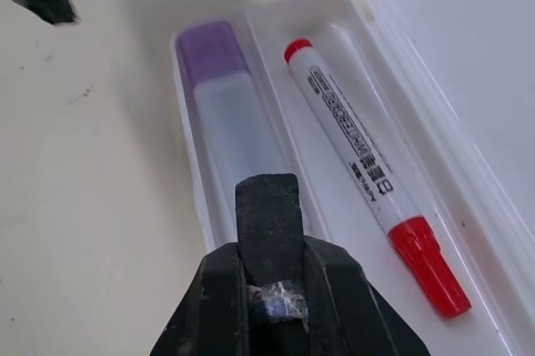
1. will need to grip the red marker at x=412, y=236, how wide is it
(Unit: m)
Probably around 0.013m.
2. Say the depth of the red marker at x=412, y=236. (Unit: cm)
I'd say 14.9cm.
